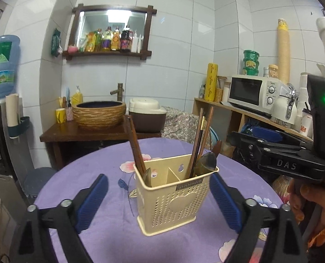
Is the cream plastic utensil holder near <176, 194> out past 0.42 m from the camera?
no
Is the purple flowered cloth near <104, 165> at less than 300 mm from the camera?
no
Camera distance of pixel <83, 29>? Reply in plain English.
The distance from the camera to pixel <83, 29> is 83.3 cm.
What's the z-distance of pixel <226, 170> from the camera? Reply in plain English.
Seen from the camera, pixel <226, 170> lies at a depth of 49.7 cm.
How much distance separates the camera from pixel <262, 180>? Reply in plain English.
Pixel <262, 180> is at a depth of 43.2 cm.
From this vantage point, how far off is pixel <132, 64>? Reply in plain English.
The z-distance from the camera to pixel <132, 64> is 109.7 cm.
